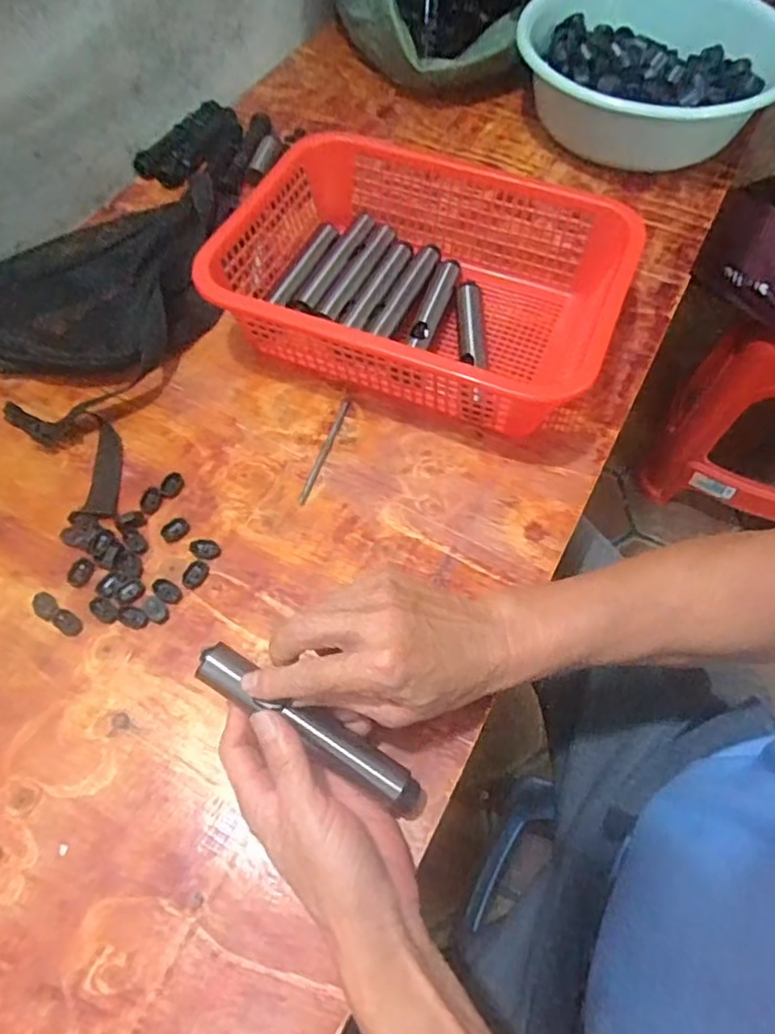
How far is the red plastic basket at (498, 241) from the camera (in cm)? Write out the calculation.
Edges: (204, 243), (601, 369)
Physical size ≈ 37.7 cm
Size in the image = √((601 - 204)² + (369 - 243)²) = 417 px
Focal length ≈ 630 px
Distance = focal length × physical size / size in the image = 630 × 37.7 / 417 = 57.0 cm
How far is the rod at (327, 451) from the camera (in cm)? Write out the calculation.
Edges: (349, 398), (299, 504)
Physical size ≈ 9.9 cm
Size in the image = √((349 - 299)² + (504 - 398)²) = 117 px
Distance = focal length × physical size / size in the image = 630 × 9.9 / 117 = 53.3 cm
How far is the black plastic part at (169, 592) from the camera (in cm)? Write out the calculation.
Edges: (153, 582), (180, 601)
Physical size ≈ 2.4 cm
Size in the image = √((180 - 153)² + (601 - 582)²) = 33 px
Distance = focal length × physical size / size in the image = 630 × 2.4 / 33 = 45.8 cm
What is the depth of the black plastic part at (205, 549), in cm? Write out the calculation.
Edges: (189, 550), (221, 550)
Physical size ≈ 2.5 cm
Size in the image = 221 - 189 = 32 px
Distance = focal length × physical size / size in the image = 630 × 2.5 / 32 = 49.2 cm
